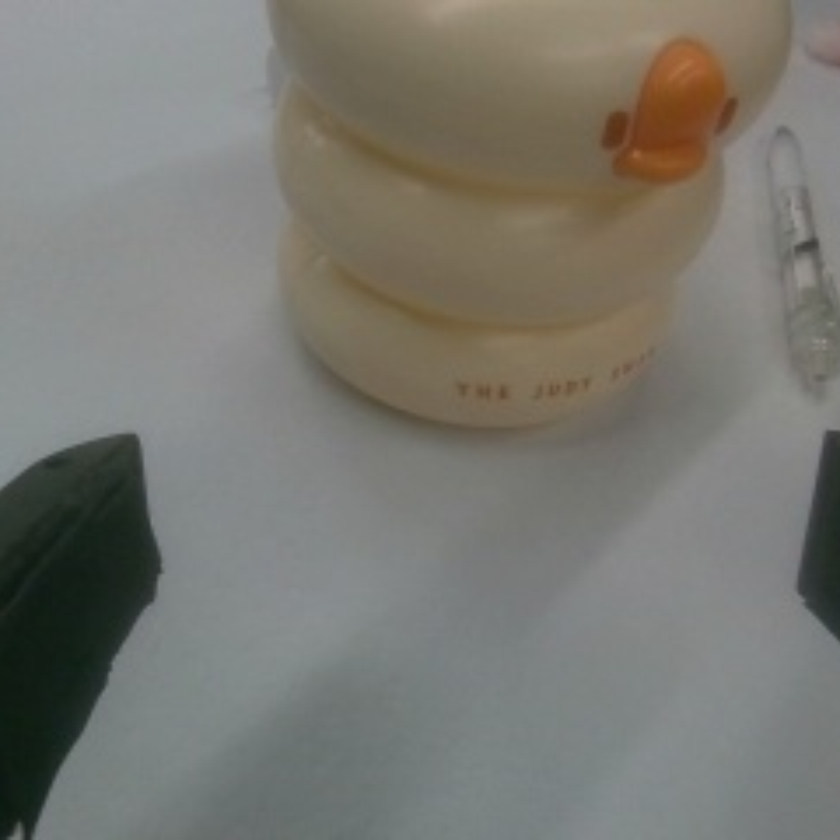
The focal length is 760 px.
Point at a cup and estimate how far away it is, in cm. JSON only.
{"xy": [502, 211], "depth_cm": 14.2}
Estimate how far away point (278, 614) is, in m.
0.155
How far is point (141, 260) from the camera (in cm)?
22.3
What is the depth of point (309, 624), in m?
0.154
